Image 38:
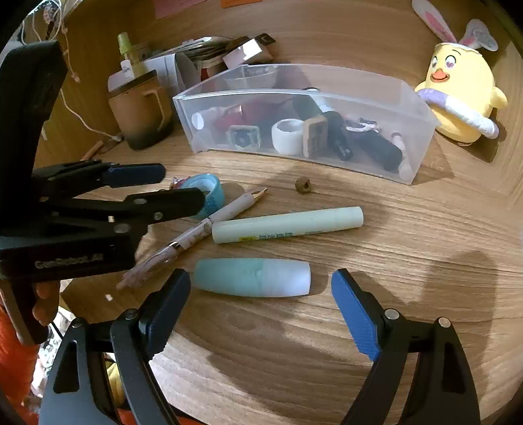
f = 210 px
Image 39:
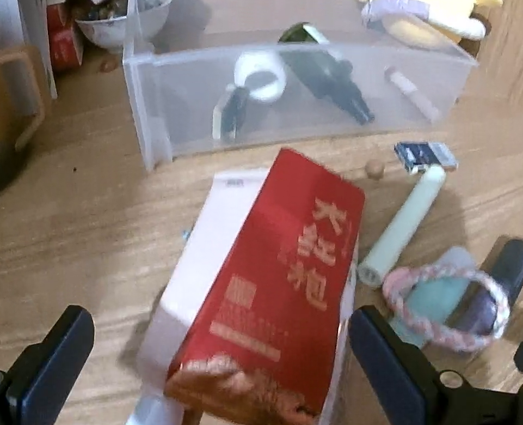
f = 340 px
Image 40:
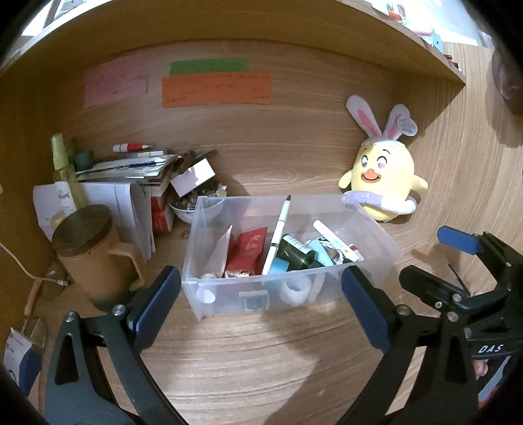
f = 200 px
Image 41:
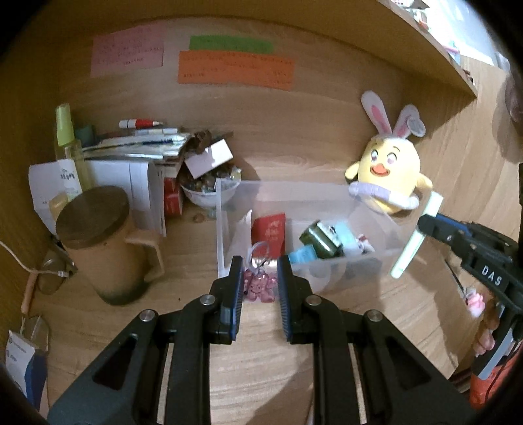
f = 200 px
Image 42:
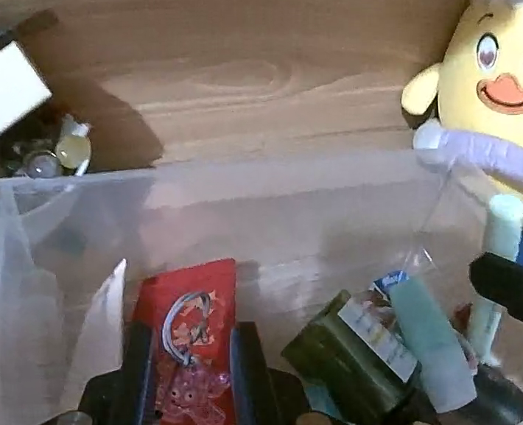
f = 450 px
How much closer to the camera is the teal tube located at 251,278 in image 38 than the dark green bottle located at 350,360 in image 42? 6.1 cm
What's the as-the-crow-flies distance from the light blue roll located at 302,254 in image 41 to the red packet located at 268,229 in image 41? 7.3 cm
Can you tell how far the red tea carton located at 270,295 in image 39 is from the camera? 12.3 cm
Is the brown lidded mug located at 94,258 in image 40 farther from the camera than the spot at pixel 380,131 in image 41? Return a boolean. false
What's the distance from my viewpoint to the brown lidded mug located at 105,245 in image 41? 13.3 cm
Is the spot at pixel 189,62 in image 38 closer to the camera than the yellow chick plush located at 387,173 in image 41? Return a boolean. true
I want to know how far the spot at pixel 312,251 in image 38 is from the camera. 13.5 cm
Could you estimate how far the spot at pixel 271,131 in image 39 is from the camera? 21.8 cm
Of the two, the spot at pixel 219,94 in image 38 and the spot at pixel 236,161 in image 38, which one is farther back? the spot at pixel 236,161 in image 38
